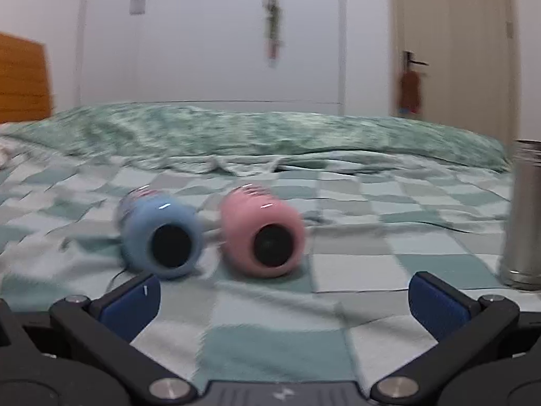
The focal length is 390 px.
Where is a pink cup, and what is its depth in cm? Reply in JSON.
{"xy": [262, 230], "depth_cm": 37.0}
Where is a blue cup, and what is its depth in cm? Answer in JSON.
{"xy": [161, 230], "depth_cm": 35.2}
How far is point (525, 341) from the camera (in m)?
0.081
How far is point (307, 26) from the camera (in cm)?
219.4
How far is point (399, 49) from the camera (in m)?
2.207
